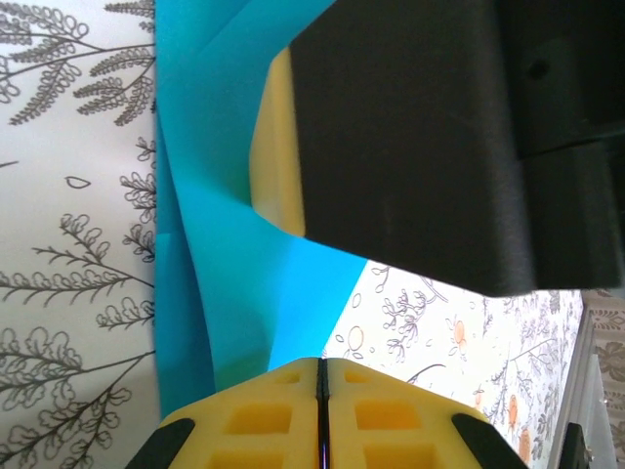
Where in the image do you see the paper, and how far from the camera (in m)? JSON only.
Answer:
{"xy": [220, 244], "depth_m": 0.098}

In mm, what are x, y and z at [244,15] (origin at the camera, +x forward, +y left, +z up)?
(109, 21, 63)

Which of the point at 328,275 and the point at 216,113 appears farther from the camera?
the point at 328,275

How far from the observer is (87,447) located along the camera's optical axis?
7.5 centimetres

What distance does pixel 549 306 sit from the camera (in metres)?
0.36

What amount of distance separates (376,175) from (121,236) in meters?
0.06

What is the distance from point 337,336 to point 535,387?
10.32 inches

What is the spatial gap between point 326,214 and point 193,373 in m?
0.06

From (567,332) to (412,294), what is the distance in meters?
0.35

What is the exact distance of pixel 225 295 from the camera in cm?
9.7

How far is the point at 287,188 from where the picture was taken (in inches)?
2.75

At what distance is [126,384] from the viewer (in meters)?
0.08

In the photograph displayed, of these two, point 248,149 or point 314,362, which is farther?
point 248,149

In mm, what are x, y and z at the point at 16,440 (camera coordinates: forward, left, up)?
(68, 54, -37)

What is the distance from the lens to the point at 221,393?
7.2cm

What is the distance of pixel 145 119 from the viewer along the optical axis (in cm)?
8.9

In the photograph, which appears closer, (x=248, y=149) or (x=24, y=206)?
(x=24, y=206)

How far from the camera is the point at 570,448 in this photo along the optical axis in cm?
35.7
